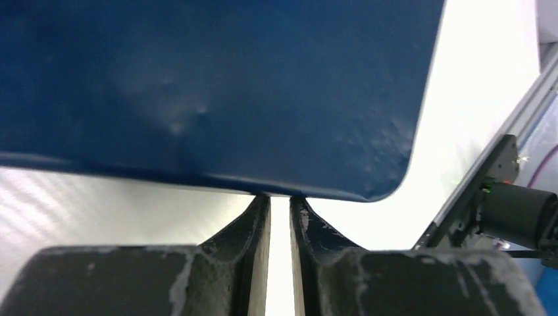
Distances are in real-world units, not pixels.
How distant is pixel [339, 225] from pixel [411, 195]? Round it. Tell me briefly. About 4 in apart.
Estimate the camera's range to pixel [497, 126]. Round it. Tell me briefly. It's about 14 in away.
What's the range from the camera to pixel [411, 195]? Round it. Tell me briefly. 11 in.
Estimate how far from the lens pixel [152, 152] is. Round it. Tell me briefly. Roughly 4 in from the viewpoint.
Depth reading at pixel [31, 130]? Round it. Tell me briefly. Around 4 in.
Please identify which of pixel [339, 225] and pixel [54, 103] is nearest the camera. Tell me briefly. Going with pixel [54, 103].
